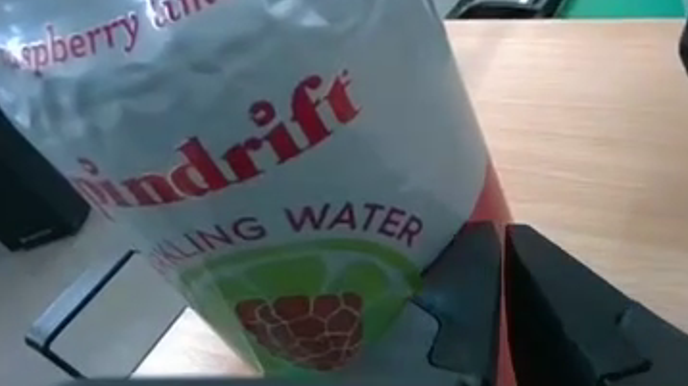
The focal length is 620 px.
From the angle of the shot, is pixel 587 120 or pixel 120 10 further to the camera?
pixel 587 120

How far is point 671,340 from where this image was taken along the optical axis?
2.41 inches

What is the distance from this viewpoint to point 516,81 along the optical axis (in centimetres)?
22.4

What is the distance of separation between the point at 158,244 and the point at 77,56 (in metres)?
0.03

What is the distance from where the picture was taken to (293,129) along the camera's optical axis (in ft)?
0.27

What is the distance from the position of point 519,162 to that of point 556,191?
19 millimetres

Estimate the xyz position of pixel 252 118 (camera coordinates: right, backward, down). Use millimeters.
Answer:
(-11, -79, -9)

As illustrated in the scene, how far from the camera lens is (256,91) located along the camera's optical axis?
7.7 cm

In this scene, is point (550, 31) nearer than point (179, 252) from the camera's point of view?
No

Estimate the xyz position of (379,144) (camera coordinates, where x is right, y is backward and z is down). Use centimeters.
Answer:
(0.5, -8.9, -0.7)

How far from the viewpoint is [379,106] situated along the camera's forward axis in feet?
0.29

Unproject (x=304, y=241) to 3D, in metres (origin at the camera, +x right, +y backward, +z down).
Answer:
(-0.005, -0.092, 0.007)

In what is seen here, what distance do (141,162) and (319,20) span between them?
28mm

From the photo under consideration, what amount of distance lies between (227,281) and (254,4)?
43mm

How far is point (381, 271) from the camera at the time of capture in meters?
0.10

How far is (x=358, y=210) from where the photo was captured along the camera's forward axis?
0.302 feet

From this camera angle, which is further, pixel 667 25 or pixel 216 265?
pixel 667 25

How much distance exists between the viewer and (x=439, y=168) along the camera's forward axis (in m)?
0.10

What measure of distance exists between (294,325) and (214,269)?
17 millimetres

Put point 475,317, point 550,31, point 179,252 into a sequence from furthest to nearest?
point 550,31 → point 179,252 → point 475,317

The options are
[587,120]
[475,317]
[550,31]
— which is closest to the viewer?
[475,317]

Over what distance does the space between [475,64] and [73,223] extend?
2.20 meters

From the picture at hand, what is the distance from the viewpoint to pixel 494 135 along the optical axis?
208 mm
